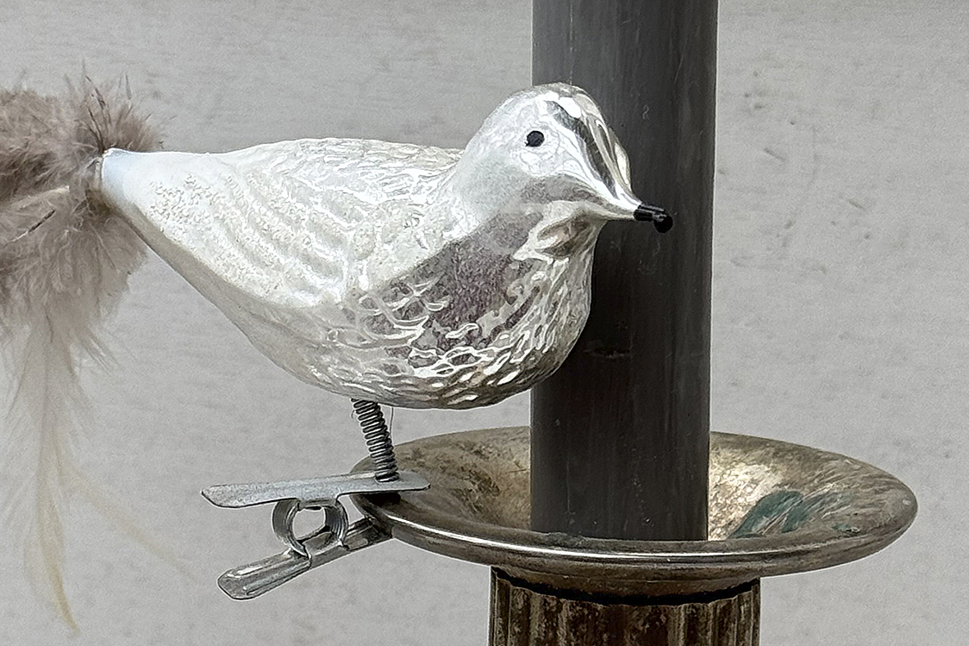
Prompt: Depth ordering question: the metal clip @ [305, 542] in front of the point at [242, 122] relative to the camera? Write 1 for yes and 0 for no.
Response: 1

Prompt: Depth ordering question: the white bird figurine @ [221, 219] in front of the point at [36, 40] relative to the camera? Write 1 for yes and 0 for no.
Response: 1

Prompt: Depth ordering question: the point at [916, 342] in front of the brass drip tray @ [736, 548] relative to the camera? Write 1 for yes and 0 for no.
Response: 0

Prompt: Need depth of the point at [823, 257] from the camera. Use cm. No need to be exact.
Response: 53 centimeters.

